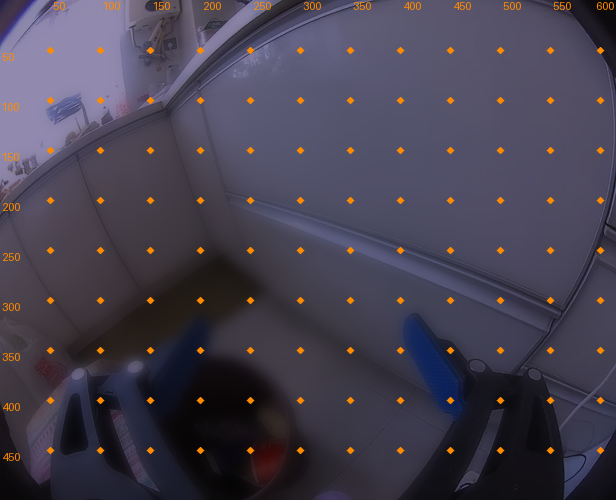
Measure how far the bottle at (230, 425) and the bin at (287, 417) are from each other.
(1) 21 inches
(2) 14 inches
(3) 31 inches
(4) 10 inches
4
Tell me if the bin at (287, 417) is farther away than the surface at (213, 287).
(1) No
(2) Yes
1
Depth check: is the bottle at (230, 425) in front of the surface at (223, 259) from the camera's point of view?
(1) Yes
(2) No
1
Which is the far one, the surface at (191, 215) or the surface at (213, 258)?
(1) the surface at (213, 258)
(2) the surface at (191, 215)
1
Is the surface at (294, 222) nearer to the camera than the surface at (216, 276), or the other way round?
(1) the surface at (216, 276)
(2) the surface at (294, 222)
2
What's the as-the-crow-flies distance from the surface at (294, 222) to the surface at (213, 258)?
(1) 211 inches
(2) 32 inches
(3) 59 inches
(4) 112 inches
2
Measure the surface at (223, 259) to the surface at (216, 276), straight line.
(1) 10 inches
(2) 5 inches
2
